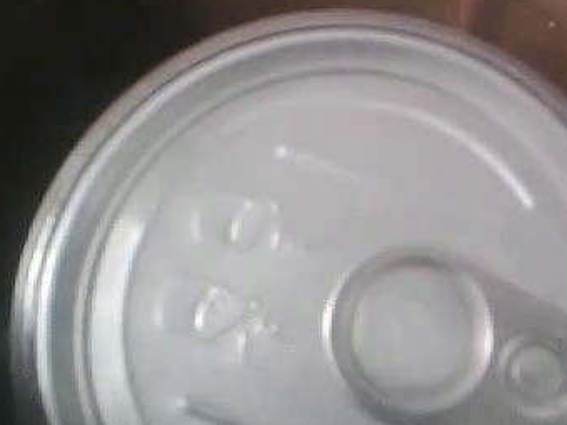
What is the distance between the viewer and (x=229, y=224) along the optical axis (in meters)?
0.110

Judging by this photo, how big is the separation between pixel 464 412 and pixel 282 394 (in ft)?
0.075

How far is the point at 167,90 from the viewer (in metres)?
0.109

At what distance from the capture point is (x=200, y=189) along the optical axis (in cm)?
11.1

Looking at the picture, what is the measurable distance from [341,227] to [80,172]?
34 mm

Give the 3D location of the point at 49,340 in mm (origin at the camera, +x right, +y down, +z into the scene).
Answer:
(-28, 15, 105)

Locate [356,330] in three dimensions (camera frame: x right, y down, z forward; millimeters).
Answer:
(9, 15, 106)

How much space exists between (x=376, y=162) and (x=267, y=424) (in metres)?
0.036

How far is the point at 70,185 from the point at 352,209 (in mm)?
36

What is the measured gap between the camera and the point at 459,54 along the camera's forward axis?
0.365 ft

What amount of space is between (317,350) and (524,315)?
27mm

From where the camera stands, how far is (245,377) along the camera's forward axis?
107 mm

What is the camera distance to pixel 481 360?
4.13 inches

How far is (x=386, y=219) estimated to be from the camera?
10.9cm

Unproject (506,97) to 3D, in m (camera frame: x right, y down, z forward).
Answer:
(0.031, -0.016, 0.112)

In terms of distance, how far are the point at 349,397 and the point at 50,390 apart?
3.6 centimetres

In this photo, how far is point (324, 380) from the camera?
10.6 cm

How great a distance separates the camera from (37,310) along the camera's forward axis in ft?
0.343
